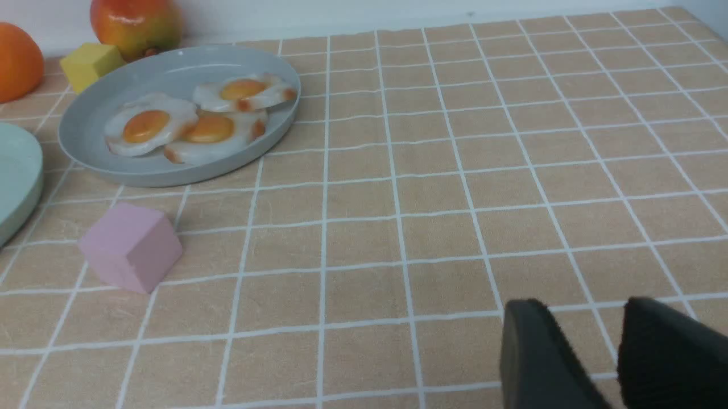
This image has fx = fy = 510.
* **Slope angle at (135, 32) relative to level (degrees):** 83
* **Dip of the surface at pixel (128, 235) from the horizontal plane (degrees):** 1
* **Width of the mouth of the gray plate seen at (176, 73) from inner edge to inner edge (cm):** 17.5
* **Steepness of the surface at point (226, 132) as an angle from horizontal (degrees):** 12
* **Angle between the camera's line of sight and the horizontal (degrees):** 43
